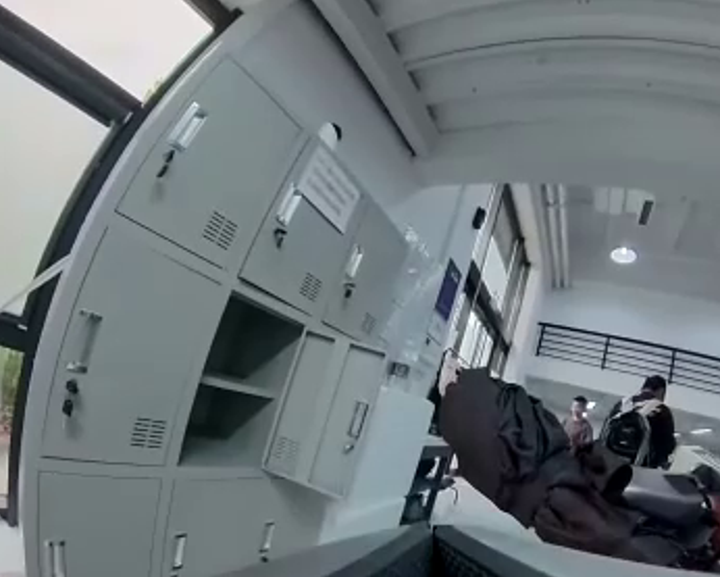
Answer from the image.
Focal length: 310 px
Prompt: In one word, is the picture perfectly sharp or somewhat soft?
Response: Soft

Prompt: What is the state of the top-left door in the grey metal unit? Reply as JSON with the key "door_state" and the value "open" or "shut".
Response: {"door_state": "shut"}

Prompt: Is the surface at (x=363, y=480) or is the surface at (x=529, y=234) the farther one from the camera? Use a full sentence.
Response: In terms of distance to the camera, between the surface at (x=363, y=480) and the surface at (x=529, y=234) the larger belongs to the surface at (x=529, y=234).

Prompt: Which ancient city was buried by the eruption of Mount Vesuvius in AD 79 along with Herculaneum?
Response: Pompeii was buried by that eruption along with Herculaneum.

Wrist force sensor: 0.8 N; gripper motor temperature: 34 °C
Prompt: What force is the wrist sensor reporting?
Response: The wrist sensor is reporting a force of 0.8 N.

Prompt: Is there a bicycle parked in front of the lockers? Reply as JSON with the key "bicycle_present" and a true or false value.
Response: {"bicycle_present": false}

Prompt: The surface at (x=425, y=473) or the pale grey metal locker bank @ (x=152, y=348): which one is nearer the camera? Use a full sentence.
Response: Comparing how far the surface at (x=425, y=473) and the pale grey metal locker bank @ (x=152, y=348) are from the camera, the nearer is the pale grey metal locker bank @ (x=152, y=348).

